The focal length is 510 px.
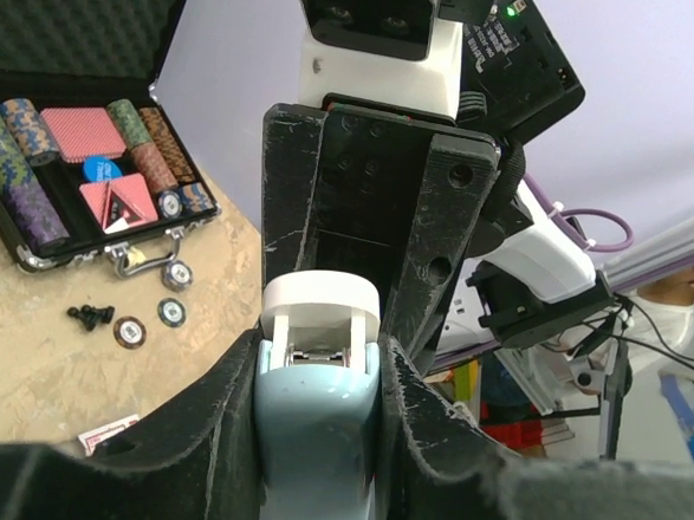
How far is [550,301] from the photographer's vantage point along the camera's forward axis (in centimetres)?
49.6

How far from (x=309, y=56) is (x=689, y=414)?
3130mm

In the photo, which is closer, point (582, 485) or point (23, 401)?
point (582, 485)

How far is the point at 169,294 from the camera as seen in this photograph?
661 millimetres

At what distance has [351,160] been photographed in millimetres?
187

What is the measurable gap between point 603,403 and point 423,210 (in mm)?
698

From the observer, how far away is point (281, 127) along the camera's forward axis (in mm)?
173

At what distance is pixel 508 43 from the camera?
0.732 ft

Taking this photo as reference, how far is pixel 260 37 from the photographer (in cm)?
71.1

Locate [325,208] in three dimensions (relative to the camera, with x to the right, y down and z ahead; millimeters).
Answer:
(-8, -20, 199)

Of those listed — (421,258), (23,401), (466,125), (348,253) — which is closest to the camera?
(421,258)

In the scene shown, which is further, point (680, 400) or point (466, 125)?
point (680, 400)

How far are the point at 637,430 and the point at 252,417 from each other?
10.296 ft

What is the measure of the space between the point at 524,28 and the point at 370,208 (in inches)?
4.30

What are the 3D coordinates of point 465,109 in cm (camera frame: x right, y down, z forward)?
(5.5, -7.1, 23.7)

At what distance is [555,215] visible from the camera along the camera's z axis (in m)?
0.421

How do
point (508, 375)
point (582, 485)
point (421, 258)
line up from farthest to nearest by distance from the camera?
point (508, 375) → point (421, 258) → point (582, 485)

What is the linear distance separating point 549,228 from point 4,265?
524mm

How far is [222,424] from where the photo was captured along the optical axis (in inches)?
3.24

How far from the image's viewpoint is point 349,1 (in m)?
0.152

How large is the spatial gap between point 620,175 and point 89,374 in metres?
0.734

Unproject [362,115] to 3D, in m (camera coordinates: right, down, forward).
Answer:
(0.005, -0.051, 0.178)

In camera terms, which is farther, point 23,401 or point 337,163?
point 23,401
